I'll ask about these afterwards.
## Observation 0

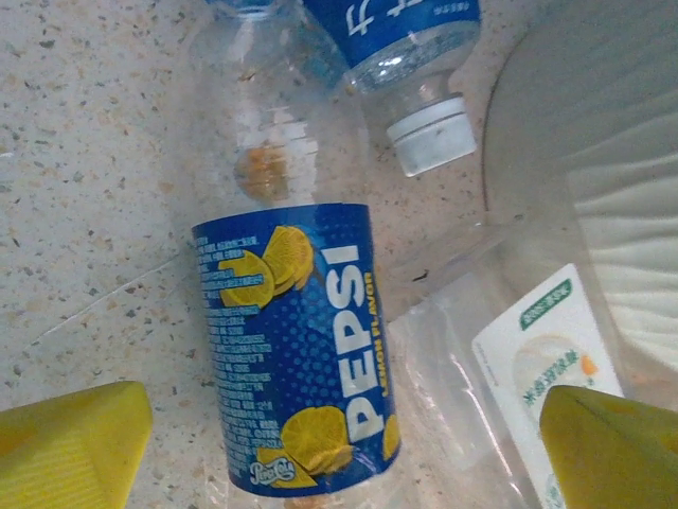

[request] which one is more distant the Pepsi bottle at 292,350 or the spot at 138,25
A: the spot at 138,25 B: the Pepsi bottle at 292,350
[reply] A
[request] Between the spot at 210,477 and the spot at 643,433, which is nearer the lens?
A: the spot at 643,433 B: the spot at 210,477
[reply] A
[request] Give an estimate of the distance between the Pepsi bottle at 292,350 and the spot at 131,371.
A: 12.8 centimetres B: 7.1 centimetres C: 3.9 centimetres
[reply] B
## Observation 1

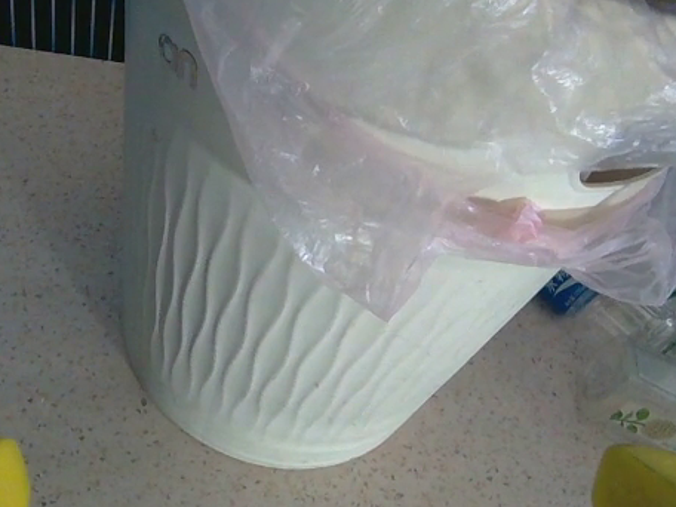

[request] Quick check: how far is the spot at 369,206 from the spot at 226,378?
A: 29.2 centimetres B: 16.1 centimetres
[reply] B
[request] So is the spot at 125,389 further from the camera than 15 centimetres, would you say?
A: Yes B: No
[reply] A
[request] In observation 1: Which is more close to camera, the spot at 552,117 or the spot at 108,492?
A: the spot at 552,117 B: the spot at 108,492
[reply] A
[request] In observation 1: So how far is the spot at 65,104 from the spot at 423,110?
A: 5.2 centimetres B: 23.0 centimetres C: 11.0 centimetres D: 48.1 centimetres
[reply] D
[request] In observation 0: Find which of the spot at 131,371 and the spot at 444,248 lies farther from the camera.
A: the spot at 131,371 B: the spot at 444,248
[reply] B
